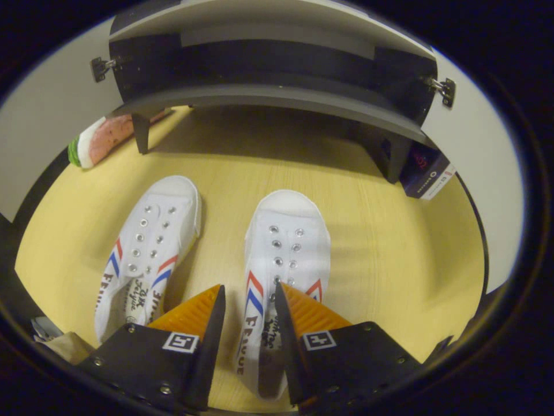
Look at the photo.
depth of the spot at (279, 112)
Estimated at 39.6 cm.
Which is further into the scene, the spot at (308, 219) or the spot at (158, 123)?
The spot at (158, 123), I'd say.
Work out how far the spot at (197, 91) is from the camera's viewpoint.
Maybe 18.0 cm.
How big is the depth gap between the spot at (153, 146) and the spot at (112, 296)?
18.8 cm more distance.
